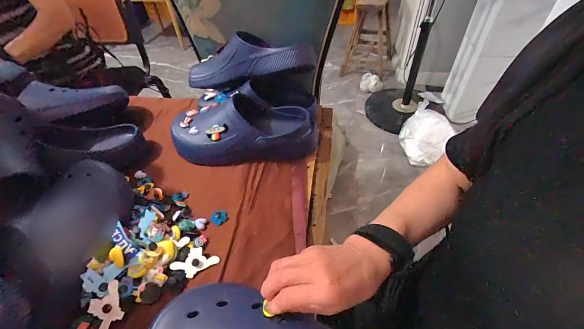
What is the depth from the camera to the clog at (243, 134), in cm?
55.9
